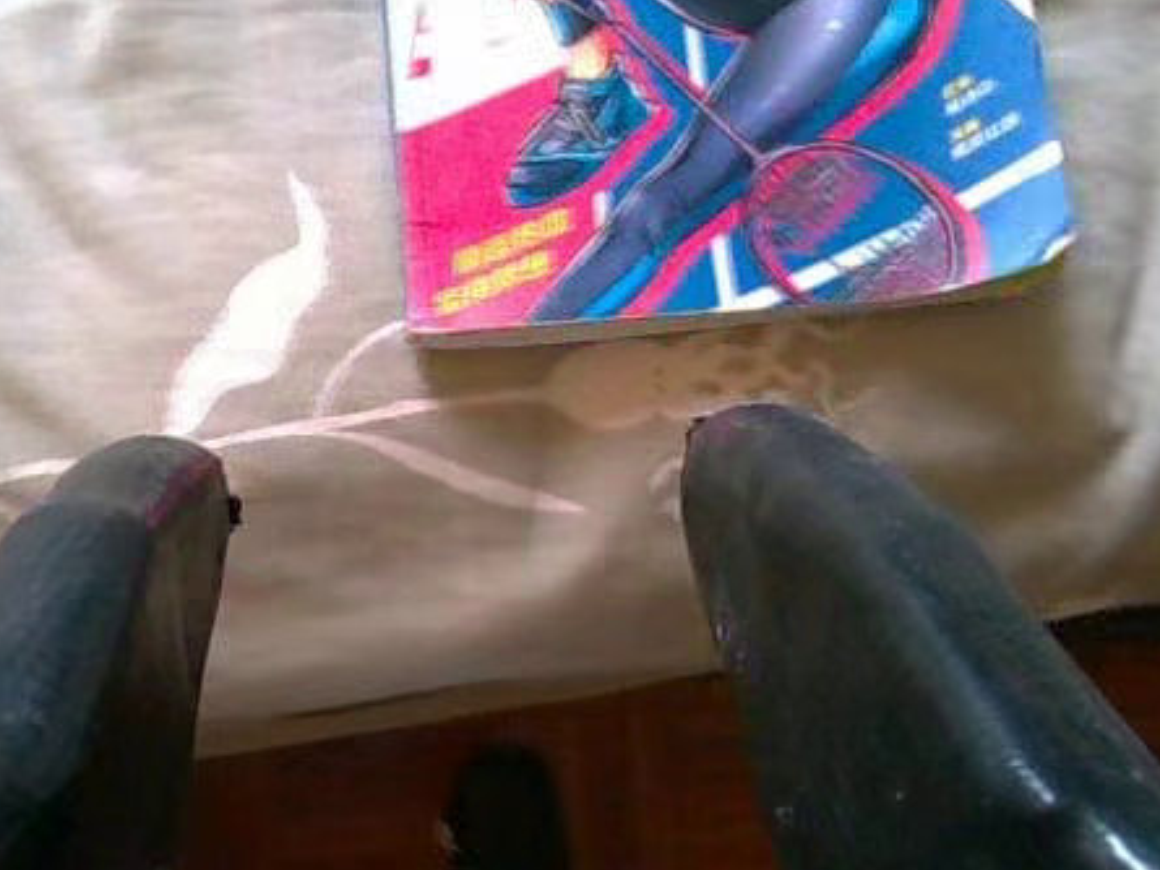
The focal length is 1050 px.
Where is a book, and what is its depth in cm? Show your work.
Location: (660, 128)
Edge pixels: (396, 142), (1044, 96)
Size in pixels = sqrt((1044 - 396)^2 + (142 - 96)^2) = 650 px
True size ≈ 14.6 cm
Distance = focal length * true size / size in pixels = 1050 * 14.6 / 650 = 23.6 cm
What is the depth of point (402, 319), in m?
0.251
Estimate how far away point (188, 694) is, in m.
0.085
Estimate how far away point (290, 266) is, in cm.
25.3
